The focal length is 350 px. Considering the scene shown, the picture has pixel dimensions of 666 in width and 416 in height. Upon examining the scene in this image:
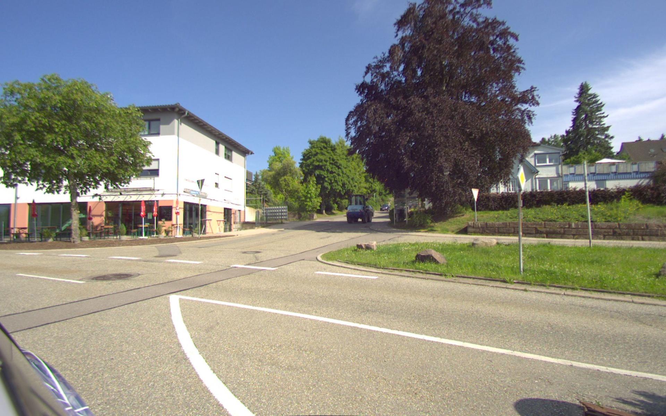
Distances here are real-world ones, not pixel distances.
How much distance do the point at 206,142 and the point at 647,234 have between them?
29335 millimetres

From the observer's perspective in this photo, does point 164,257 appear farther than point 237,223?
No

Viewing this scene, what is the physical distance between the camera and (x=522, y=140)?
21.5 meters

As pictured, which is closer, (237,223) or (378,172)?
(378,172)

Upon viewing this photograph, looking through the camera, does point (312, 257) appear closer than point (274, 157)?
Yes

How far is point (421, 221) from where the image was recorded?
23761 millimetres

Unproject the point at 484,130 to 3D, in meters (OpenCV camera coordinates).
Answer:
(9.81, -4.65, 21.72)

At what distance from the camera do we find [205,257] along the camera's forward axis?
536 inches

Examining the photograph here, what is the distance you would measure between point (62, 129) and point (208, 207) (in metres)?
14.0

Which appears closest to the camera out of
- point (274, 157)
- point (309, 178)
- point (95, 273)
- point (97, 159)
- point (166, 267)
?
point (95, 273)

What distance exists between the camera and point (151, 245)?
60.9ft

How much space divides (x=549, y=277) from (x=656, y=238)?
14.9 m

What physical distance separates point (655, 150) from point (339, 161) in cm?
6233

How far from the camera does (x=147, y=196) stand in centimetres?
2450

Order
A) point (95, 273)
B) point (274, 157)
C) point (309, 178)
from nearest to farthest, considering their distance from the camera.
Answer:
1. point (95, 273)
2. point (309, 178)
3. point (274, 157)

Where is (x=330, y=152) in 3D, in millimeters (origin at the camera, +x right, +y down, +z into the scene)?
(432, -7620, 49615)

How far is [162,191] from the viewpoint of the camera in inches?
955

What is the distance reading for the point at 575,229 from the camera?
18.4m

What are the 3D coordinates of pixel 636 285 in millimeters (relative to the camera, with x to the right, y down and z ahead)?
(6003, 1482, 6730)

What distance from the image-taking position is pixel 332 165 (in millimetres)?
48033

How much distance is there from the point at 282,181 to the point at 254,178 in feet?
11.7

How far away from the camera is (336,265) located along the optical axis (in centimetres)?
1114

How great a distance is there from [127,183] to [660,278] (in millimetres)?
23970
